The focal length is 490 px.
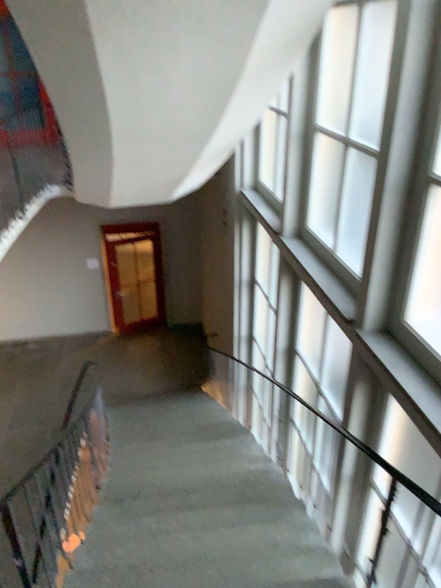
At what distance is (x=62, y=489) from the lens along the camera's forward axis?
2770mm

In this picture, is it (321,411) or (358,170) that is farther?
(321,411)

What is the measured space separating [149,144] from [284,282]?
1919 mm

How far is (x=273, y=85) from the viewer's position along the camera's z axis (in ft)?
9.99

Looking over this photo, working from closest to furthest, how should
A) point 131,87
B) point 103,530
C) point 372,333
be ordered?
point 131,87
point 372,333
point 103,530

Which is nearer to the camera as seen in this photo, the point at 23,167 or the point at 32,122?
the point at 32,122

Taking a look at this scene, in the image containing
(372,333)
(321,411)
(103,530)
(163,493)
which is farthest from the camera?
(321,411)

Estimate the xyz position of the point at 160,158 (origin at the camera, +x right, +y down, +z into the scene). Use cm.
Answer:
(-49, -108, 408)

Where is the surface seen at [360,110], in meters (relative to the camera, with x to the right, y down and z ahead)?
(0.93, -1.16, 3.20)

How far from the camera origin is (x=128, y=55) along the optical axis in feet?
7.84

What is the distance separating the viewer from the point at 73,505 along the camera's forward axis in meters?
2.92

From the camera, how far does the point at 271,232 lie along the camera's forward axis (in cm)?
482

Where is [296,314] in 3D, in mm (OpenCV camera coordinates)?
(761, 268, 4832)

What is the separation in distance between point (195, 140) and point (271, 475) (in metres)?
3.02

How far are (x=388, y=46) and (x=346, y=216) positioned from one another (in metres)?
1.22

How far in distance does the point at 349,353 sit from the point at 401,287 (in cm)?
72

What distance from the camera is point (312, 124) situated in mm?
3977

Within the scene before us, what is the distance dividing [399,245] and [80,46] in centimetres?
193

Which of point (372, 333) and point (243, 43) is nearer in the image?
point (243, 43)

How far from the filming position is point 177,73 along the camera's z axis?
102 inches

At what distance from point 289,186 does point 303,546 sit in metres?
2.79

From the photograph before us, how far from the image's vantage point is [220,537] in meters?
3.30

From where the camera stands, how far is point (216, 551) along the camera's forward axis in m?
3.12
